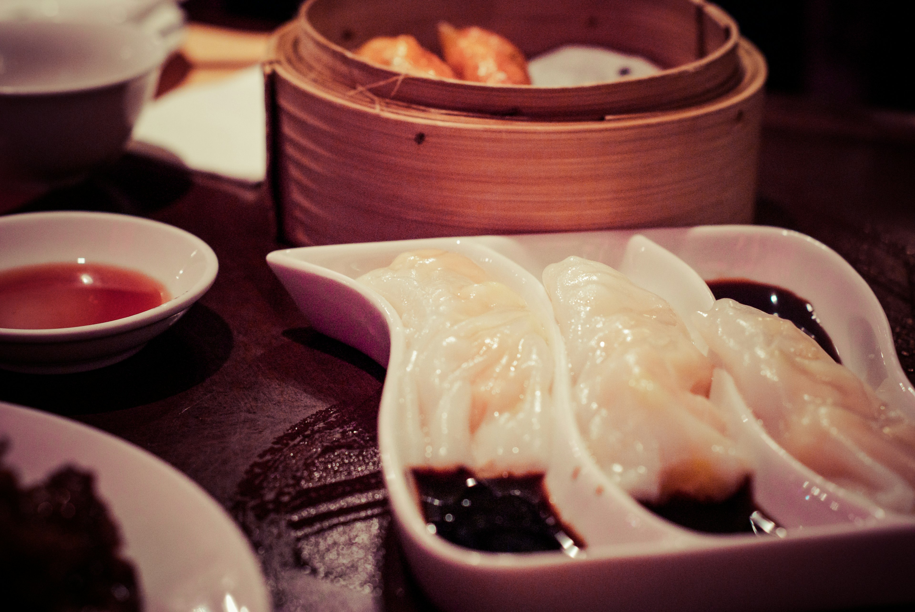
### Distance of the white paper napkin from the lens (millimeters)? Say it as you would aloud.
three hundred eighty-one millimetres

### What's the camera's distance to the pleated dumpling wrapper at (640, 388) (millimeters)? Say it as you would aloud.
two hundred ten millimetres

### Which is the more faraway one, the fried golden dumpling at (404, 56) or the surface at (404, 24)?
the surface at (404, 24)

